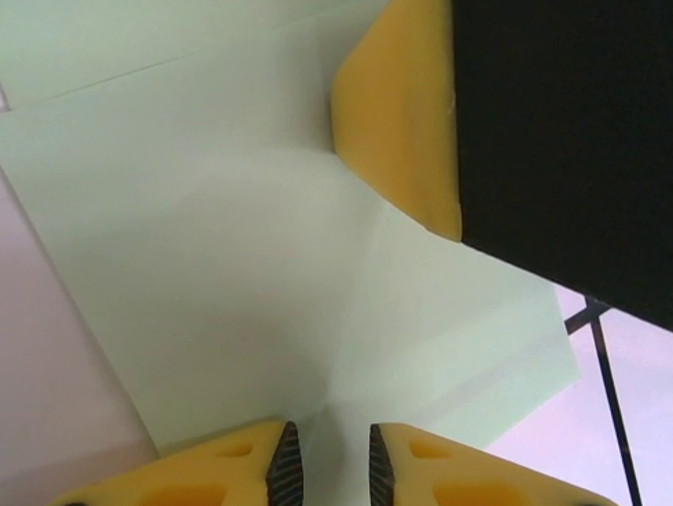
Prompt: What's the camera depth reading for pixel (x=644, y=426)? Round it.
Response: About 15 centimeters.

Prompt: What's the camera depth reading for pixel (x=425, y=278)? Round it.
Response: About 11 centimeters.

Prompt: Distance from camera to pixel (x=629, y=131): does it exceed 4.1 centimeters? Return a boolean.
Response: True

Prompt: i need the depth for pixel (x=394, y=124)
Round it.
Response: About 8 centimeters.

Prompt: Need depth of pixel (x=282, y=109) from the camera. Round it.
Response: About 10 centimeters.

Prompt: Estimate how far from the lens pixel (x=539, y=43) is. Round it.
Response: About 6 centimeters.

